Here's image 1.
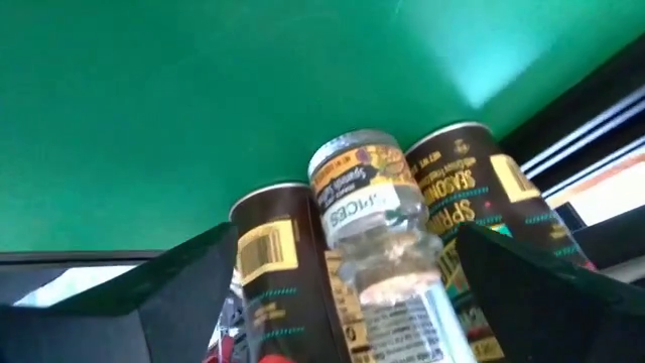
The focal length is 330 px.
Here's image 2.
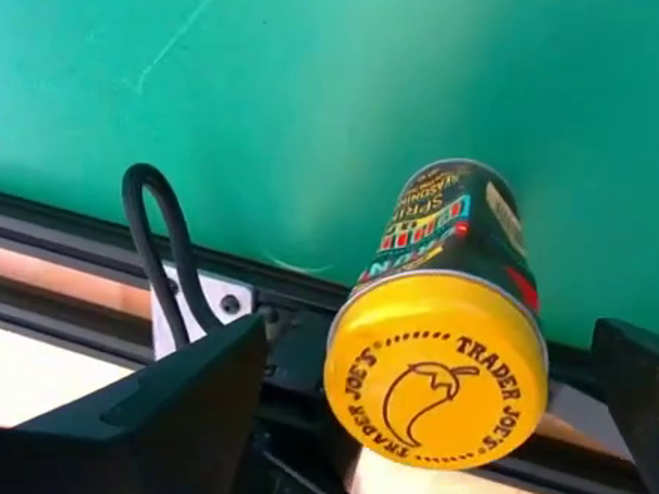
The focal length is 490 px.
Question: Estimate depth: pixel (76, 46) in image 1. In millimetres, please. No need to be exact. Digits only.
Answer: 83

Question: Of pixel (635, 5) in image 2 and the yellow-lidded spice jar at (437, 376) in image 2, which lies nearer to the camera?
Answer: yellow-lidded spice jar at (437, 376) in image 2

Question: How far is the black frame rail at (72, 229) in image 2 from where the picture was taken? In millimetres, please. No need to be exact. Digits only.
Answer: 248

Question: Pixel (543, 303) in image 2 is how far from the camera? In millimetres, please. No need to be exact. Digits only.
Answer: 204

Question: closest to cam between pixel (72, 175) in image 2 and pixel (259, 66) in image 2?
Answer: pixel (259, 66) in image 2

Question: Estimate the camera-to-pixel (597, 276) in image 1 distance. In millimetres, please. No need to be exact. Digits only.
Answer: 65

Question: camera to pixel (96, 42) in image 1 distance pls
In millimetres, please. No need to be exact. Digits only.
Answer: 83

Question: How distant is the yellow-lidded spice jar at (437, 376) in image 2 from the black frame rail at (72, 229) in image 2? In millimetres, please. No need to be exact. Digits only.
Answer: 212

